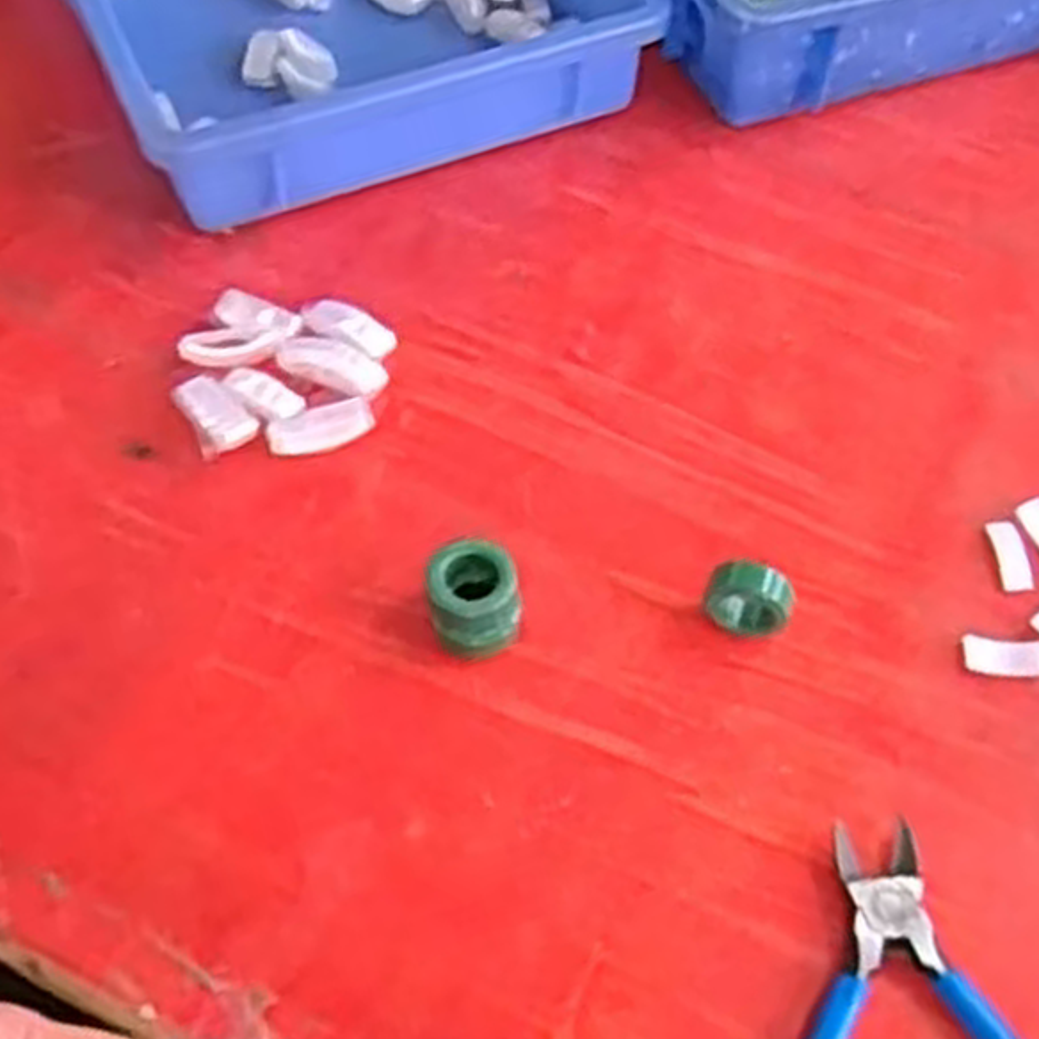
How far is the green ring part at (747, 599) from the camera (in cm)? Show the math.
Endpoints: (702, 599), (794, 599)
Real size ≈ 3.3 cm
Apparent size = 794 - 702 = 92 px
Focal length ≈ 1340 px
Depth = focal length · real size / apparent size = 1340 · 3.3 / 92 = 48.1 cm
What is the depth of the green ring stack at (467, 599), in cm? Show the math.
Endpoints: (472, 538), (472, 660)
Real size ≈ 4.2 cm
Apparent size = 660 - 538 = 122 px
Depth = focal length · real size / apparent size = 1340 · 4.2 / 122 = 46.1 cm
